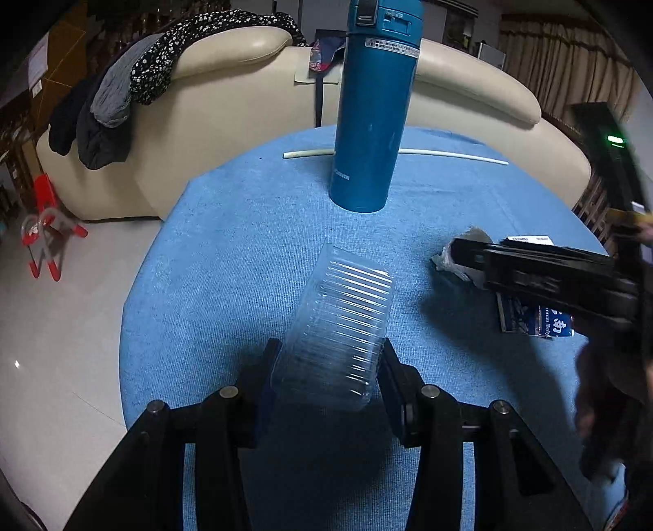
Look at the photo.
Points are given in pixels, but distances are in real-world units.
point-to-point distance the spot at 485,343–the spot at 511,391: 4.8 cm
point-to-point distance the spot at 173,302–the spot at 297,478: 15.1 cm
point-to-point distance the spot at 357,66–the spot at 491,254: 17.3 cm
the spot at 420,254 rearward offset from the spot at 297,478: 11.7 cm
camera-to-spot at 511,391 distance: 14.3 cm
depth to the spot at 357,66: 14.6 cm
more distant: the spot at 491,254 or the spot at 173,302: the spot at 173,302
